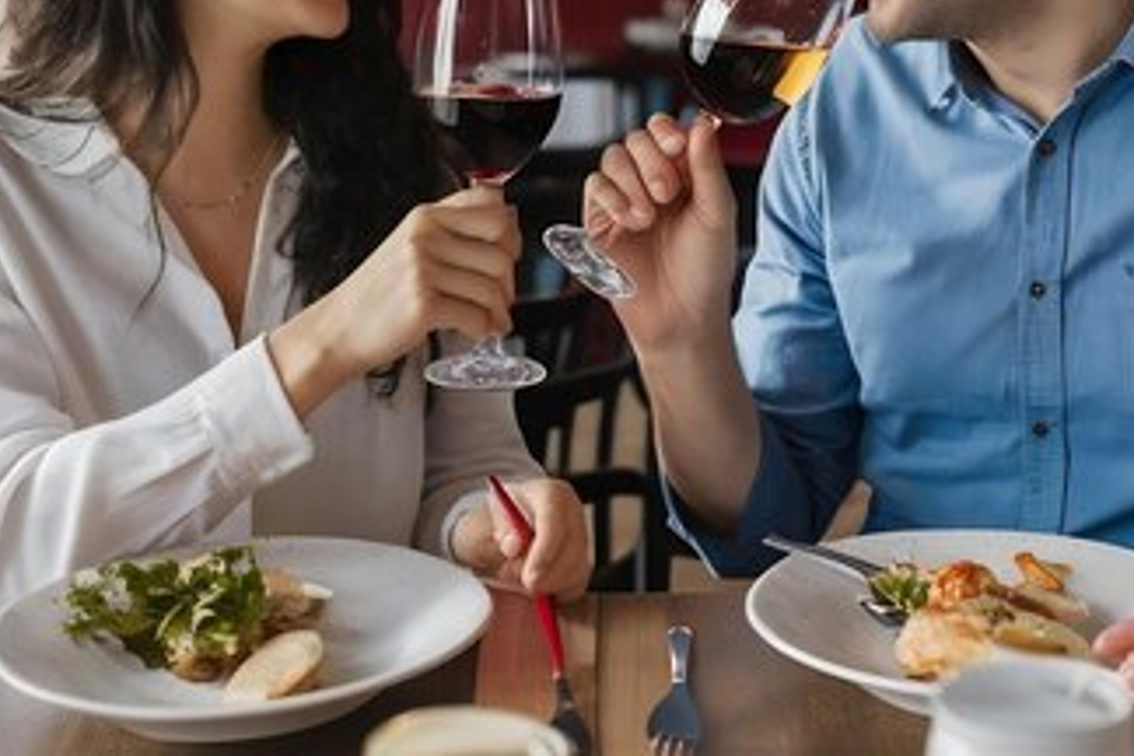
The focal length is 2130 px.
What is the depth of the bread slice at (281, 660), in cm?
116.6
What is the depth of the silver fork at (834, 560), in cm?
132.4
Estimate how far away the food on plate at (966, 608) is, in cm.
122.9
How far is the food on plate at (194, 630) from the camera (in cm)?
123.2
